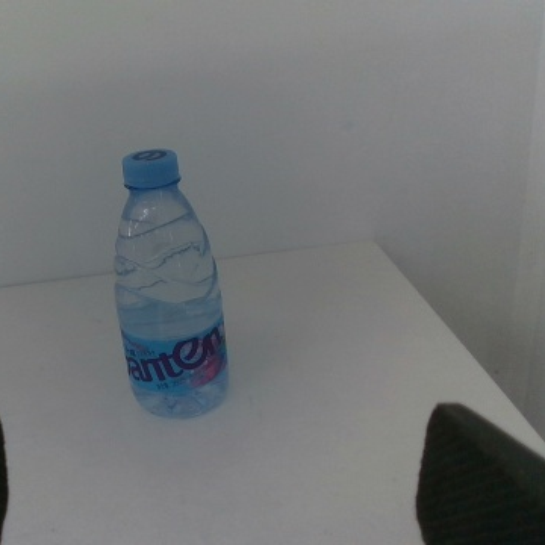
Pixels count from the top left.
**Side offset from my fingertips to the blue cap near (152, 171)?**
left 21 mm

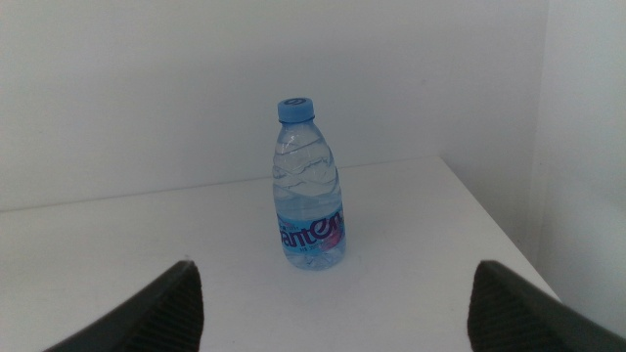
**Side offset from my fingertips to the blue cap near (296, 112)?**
left 21 mm

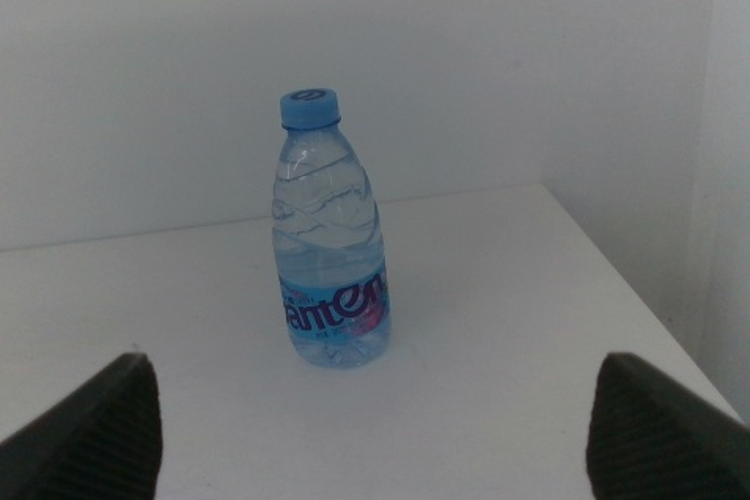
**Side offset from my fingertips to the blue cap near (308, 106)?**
left 23 mm

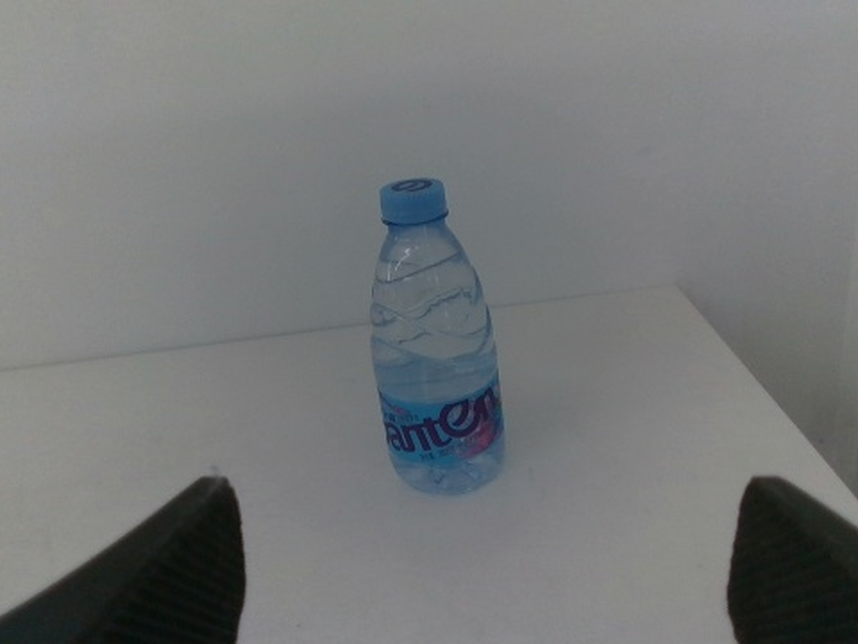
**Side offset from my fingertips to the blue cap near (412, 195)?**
left 23 mm

